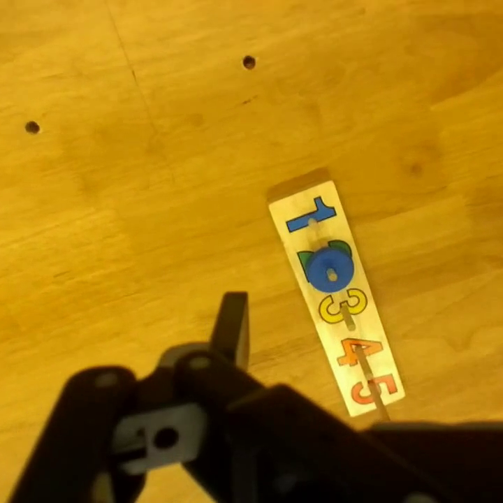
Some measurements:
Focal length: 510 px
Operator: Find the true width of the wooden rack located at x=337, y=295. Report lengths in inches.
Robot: 2.1 in
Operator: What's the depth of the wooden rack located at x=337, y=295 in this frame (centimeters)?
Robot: 42.8 cm
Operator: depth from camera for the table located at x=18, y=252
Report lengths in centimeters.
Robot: 39.3 cm
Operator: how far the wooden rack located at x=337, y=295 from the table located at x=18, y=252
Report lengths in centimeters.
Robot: 25.2 cm
